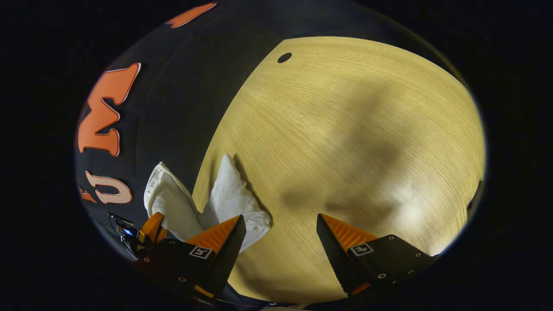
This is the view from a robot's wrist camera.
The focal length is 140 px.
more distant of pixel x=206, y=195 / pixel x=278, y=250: pixel x=206, y=195
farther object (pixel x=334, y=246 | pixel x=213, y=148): pixel x=213, y=148
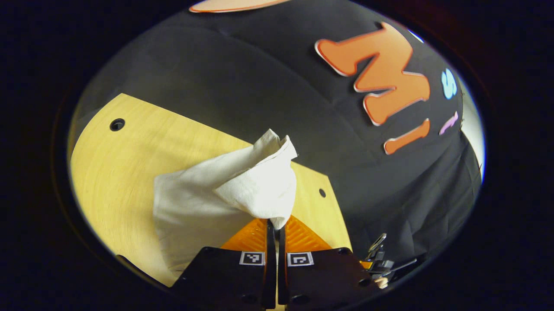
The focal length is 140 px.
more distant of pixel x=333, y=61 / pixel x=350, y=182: pixel x=350, y=182
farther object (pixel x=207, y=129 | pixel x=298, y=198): pixel x=298, y=198
